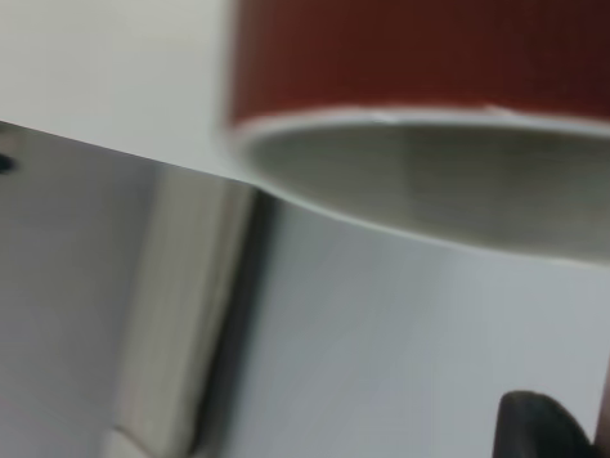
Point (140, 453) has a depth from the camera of 1.083 m.
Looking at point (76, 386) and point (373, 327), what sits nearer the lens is point (373, 327).
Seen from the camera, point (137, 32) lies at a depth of 0.368 m.
